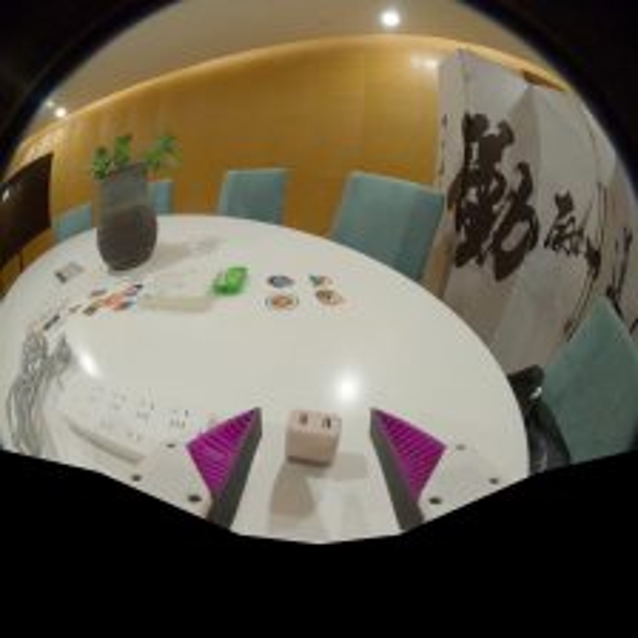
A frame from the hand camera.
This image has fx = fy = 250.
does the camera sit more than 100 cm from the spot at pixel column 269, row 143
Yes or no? yes
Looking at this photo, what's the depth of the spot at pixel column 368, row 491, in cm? It's 17.7 cm away.
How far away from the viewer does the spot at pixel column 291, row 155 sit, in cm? It's 217.0 cm away.
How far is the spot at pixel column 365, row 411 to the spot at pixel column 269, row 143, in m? Somewhere around 2.809 m.
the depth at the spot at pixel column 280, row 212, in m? 1.280 m.
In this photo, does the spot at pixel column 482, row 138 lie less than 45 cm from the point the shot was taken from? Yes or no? no
